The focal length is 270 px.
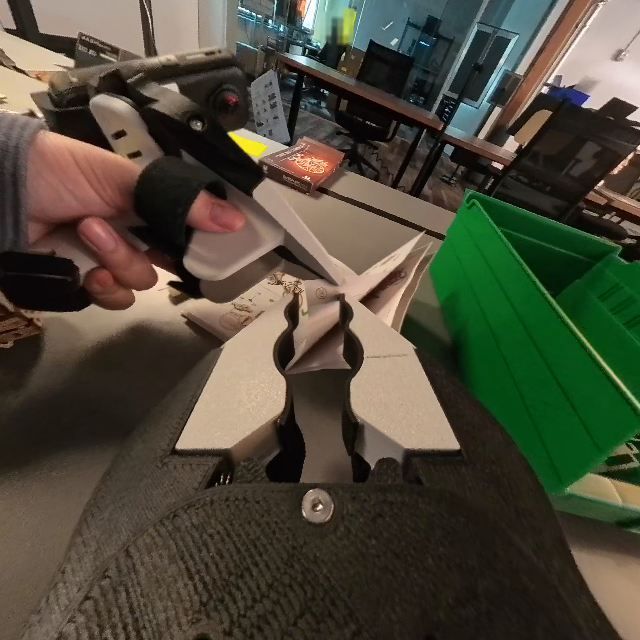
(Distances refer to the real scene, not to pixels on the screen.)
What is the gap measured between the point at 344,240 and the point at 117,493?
0.343 meters

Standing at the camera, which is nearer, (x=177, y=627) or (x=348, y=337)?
(x=177, y=627)

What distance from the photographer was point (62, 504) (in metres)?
0.118

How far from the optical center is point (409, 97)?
4.943m

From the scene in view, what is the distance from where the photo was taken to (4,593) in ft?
0.323

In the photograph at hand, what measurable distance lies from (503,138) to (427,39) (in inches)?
87.09

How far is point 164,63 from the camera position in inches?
6.33

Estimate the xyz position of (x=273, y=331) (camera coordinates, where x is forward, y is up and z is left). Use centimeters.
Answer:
(10.4, -0.4, 1.8)

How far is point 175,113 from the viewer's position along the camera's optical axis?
0.118 m

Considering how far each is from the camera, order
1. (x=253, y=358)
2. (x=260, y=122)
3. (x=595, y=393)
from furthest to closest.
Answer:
1. (x=260, y=122)
2. (x=595, y=393)
3. (x=253, y=358)

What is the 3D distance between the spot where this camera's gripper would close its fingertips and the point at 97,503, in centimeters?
12.0

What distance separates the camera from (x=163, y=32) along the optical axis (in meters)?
3.414

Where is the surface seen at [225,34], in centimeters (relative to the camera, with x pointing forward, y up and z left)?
(386.9, 410.9, 136.6)

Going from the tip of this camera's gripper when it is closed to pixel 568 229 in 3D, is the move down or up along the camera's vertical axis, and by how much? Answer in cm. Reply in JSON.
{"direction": "up", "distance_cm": 9.4}

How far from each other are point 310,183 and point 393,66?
9.795 ft

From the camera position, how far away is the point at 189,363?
180 mm

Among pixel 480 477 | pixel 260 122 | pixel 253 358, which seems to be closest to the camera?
pixel 480 477

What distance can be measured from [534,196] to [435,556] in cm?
218.9

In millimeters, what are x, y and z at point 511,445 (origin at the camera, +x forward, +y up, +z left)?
(64, -30, -46)

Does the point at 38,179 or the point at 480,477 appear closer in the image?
the point at 480,477

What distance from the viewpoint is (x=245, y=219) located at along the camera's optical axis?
13.6 cm

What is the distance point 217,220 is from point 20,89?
0.542m

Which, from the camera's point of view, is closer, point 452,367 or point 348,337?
point 348,337

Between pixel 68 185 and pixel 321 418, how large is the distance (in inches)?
6.84

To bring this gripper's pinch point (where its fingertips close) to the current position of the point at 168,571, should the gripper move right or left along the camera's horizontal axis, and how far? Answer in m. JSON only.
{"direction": "left", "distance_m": 0.024}

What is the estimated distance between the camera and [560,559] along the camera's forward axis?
1.83 inches

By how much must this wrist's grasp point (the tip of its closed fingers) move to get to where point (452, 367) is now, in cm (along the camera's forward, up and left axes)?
(9.7, -5.8, -12.4)
